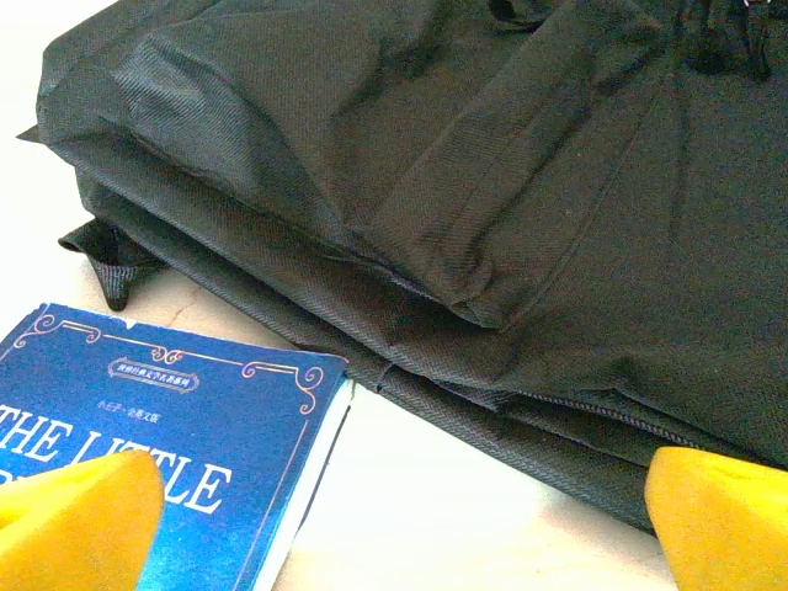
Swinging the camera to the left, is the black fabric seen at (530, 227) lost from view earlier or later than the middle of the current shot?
Earlier
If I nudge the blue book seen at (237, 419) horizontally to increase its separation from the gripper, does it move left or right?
Left
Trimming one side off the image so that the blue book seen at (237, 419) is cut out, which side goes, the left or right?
Left
